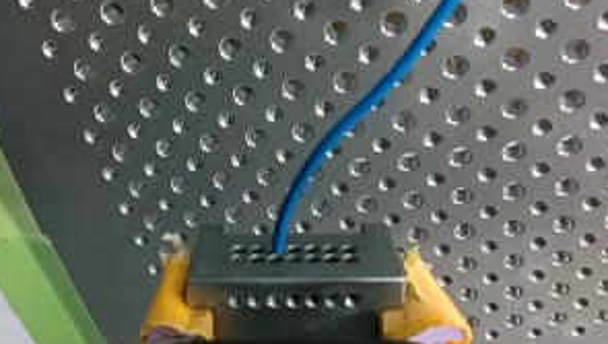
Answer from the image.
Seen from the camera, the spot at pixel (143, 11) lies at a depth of 0.229 m.
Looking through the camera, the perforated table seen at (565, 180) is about 0.261 m away.
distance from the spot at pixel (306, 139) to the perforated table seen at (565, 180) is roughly 0.108 m
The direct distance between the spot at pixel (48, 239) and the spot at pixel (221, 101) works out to 0.127 m.
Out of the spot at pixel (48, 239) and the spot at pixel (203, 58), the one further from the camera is the spot at pixel (48, 239).
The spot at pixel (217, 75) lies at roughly 0.244 m from the camera.
